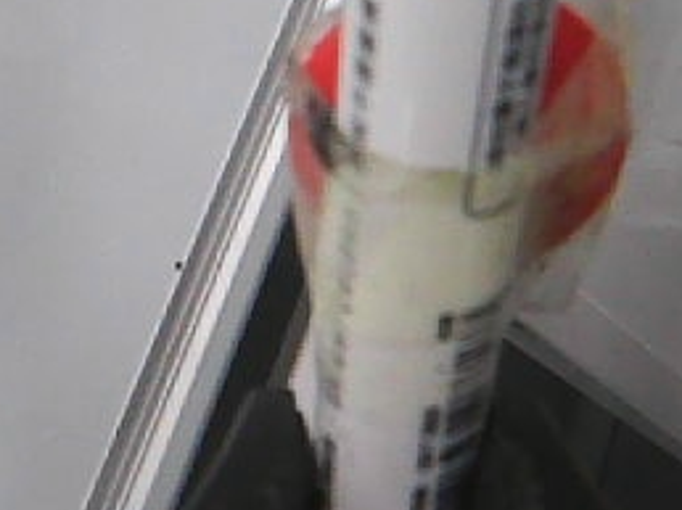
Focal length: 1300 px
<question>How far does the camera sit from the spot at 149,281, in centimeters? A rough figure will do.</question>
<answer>26 centimeters from the camera.</answer>
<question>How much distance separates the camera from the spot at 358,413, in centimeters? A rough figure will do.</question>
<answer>11 centimeters or so.</answer>
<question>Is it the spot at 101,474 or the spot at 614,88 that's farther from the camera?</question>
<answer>The spot at 101,474.</answer>
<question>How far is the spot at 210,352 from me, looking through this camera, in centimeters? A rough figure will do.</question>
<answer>That's 27 centimeters.</answer>
